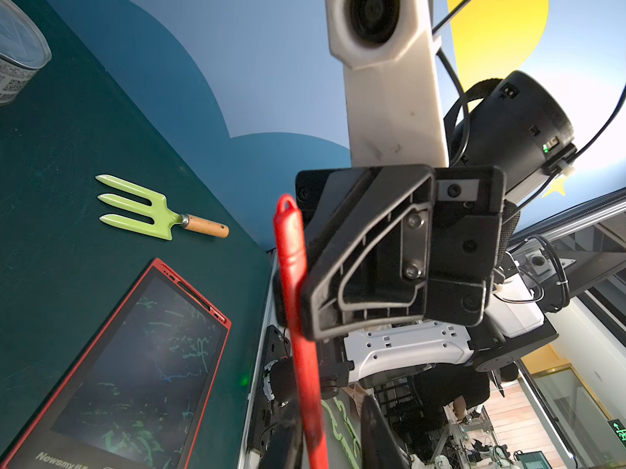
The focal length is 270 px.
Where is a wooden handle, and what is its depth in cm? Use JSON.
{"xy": [199, 224], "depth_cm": 42.4}
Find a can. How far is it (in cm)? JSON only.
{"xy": [11, 55], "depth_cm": 23.0}
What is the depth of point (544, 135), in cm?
16.8
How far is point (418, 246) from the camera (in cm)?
11.0
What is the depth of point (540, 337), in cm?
35.5
